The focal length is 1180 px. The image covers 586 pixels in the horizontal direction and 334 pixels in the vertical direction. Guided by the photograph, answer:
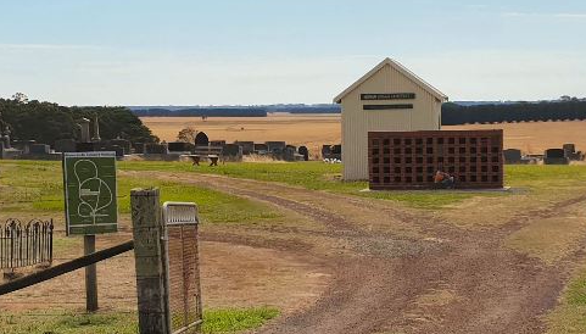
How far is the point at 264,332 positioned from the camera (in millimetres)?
14663

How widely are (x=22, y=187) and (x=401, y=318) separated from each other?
2967 cm

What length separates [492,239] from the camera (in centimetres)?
2582

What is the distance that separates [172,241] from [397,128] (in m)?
31.5

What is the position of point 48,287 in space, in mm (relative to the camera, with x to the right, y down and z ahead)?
(-4185, 2049, 19979)

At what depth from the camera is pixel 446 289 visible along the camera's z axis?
18144 millimetres

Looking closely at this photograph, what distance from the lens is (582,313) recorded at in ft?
51.0

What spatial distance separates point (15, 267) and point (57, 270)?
8.00m

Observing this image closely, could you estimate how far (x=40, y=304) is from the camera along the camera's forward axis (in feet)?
58.8

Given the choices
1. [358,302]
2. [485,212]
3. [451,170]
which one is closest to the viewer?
[358,302]

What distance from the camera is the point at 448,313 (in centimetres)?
1572

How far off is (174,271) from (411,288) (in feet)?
17.5

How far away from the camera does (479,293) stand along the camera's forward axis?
17759mm

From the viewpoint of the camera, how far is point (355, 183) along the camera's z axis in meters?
44.7

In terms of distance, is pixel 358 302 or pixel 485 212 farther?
pixel 485 212

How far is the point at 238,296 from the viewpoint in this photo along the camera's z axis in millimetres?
18537

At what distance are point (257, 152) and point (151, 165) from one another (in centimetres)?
1586

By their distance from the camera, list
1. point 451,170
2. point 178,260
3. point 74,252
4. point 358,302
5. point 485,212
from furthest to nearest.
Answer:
point 451,170, point 485,212, point 74,252, point 358,302, point 178,260

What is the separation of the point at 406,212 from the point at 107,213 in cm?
1658

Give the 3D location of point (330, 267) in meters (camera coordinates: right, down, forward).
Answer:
(0.70, 1.86, 21.85)

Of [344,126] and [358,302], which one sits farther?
[344,126]

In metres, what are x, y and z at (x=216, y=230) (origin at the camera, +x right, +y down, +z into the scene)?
(-1.90, 1.58, 29.10)

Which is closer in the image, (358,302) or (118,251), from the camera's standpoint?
(118,251)
